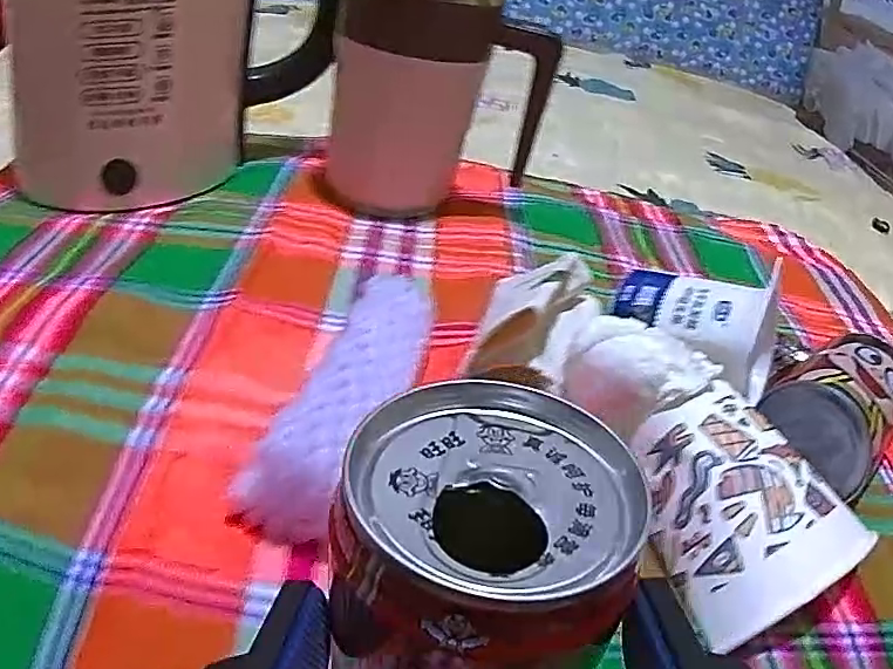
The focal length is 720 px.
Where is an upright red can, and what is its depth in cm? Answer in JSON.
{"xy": [477, 595], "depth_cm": 9.1}
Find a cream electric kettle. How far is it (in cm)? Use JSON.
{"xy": [125, 53], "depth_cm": 28.8}
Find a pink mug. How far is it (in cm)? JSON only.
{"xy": [409, 89], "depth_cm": 33.5}
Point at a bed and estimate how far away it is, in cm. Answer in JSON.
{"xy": [720, 115], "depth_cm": 122.4}
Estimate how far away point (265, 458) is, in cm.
18.0
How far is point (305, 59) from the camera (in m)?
0.381
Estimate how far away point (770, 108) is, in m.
1.391
